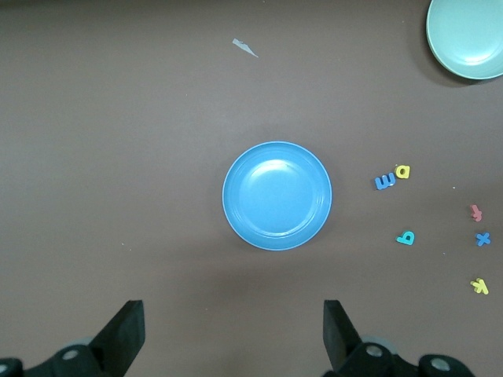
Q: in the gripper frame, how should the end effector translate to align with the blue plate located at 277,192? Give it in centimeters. Right: 5.2 centimeters, then up: 2.5 centimeters.
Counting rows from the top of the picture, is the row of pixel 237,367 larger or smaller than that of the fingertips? Larger.
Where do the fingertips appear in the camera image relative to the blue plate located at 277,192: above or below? Below.
